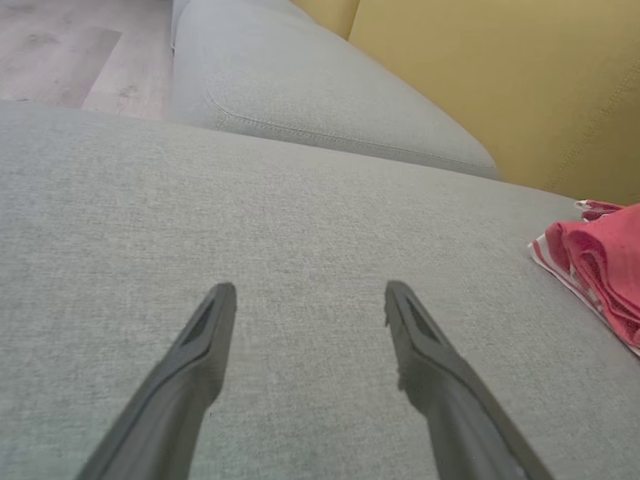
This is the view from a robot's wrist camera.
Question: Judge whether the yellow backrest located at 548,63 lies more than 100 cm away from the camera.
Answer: nope

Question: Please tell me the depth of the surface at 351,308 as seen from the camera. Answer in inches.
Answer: approx. 7 in

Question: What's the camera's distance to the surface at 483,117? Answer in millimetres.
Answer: approx. 821 mm

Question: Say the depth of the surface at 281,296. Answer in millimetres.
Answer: approx. 179 mm

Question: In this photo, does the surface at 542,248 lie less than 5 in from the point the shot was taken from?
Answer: nope

